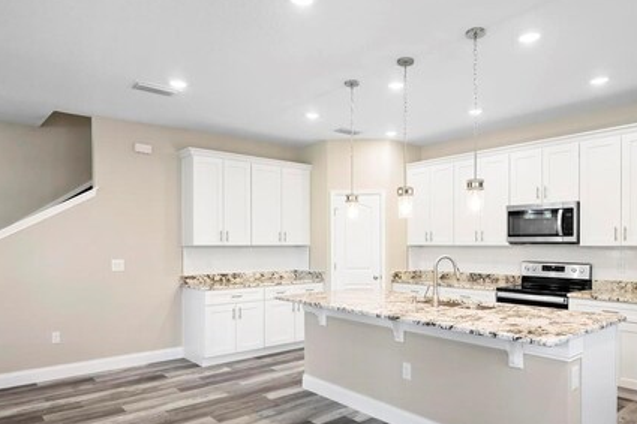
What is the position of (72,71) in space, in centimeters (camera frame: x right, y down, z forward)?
(-201, -114, 406)

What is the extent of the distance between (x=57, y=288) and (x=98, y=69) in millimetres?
2483

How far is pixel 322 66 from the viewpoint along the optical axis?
3830mm

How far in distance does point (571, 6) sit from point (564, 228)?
101 inches

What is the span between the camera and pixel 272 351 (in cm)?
590

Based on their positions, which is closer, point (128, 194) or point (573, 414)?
point (573, 414)

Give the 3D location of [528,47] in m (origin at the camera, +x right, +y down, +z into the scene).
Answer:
(1.54, -1.19, 3.34)

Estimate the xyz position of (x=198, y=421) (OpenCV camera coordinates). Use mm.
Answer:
(-963, 1707, 3656)

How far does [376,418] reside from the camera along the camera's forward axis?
353 centimetres

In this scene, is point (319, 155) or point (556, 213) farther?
point (319, 155)

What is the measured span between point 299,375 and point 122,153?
3266 mm

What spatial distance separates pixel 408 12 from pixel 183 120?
11.2 feet

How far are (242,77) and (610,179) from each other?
3.64 m

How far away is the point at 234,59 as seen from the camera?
375 cm

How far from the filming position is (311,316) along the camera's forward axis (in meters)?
4.29

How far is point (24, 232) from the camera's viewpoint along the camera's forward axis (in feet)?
16.4

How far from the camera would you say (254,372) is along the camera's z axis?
5.02 m

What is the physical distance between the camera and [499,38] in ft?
10.6

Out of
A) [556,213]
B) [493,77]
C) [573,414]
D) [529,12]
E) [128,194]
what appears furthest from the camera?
[128,194]

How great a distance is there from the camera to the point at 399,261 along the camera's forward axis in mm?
6284

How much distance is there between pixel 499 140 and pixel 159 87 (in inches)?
154

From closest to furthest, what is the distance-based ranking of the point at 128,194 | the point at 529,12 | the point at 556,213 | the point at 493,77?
the point at 529,12, the point at 493,77, the point at 556,213, the point at 128,194

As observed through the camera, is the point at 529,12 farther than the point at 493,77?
No
